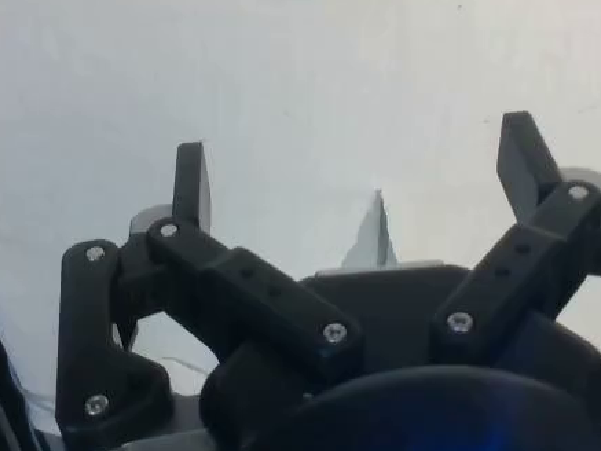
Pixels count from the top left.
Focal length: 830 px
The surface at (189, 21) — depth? Approx. 59.5 centimetres
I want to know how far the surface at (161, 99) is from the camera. Approx. 64.0 centimetres
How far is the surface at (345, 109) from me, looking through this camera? Approx. 64.9 centimetres
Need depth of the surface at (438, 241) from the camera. Approx. 74.9 centimetres
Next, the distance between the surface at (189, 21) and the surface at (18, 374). Approx. 47.3 centimetres
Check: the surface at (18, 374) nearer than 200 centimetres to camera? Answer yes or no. Yes
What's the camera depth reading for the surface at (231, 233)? Approx. 73.8 centimetres
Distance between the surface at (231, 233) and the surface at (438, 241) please Approx. 18.3 centimetres
